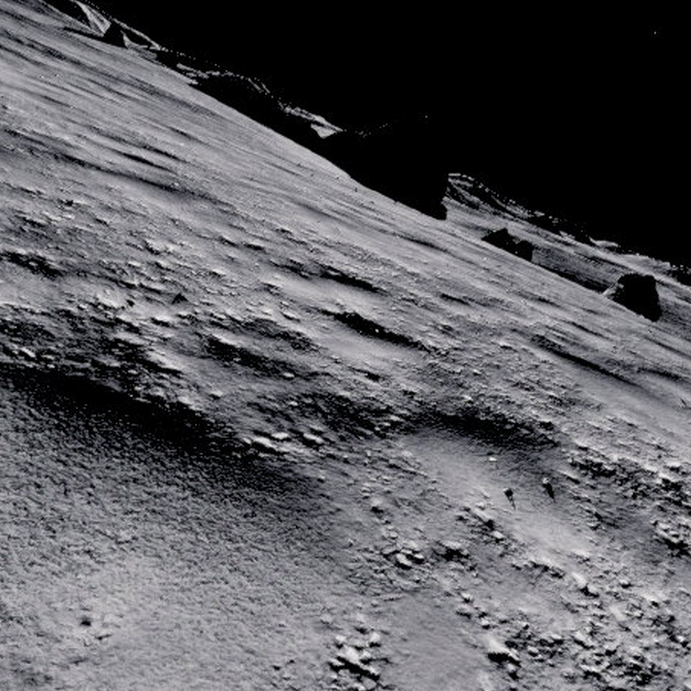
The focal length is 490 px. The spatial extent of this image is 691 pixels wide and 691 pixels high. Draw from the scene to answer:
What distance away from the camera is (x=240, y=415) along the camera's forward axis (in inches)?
76.4

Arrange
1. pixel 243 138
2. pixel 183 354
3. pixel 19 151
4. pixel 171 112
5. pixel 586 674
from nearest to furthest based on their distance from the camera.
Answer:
pixel 586 674
pixel 183 354
pixel 19 151
pixel 171 112
pixel 243 138

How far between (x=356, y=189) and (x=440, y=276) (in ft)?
24.8

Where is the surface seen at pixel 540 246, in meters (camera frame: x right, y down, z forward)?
(30.07, -14.99, 73.33)

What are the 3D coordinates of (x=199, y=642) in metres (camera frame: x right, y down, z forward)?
(-0.32, 0.67, 1.09)

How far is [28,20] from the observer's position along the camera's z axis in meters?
28.7

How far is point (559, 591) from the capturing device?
1592 millimetres

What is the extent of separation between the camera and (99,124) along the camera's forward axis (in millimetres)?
7249

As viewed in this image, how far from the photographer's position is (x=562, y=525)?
6.42ft

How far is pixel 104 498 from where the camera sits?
1371mm

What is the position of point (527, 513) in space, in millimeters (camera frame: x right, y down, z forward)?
(764, 706, 1958)

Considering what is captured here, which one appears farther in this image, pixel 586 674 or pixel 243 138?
pixel 243 138

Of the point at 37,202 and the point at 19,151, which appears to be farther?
the point at 19,151

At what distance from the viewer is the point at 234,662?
1.07 m

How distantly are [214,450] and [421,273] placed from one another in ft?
14.5

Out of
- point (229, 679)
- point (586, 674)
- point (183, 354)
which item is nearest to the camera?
point (229, 679)

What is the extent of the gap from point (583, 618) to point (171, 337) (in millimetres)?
2009

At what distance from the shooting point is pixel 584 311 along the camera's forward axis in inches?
301

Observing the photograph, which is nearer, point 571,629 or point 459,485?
point 571,629

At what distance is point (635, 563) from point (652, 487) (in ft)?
2.90

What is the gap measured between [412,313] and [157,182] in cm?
304

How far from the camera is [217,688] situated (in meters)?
1.01

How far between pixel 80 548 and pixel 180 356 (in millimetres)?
1093
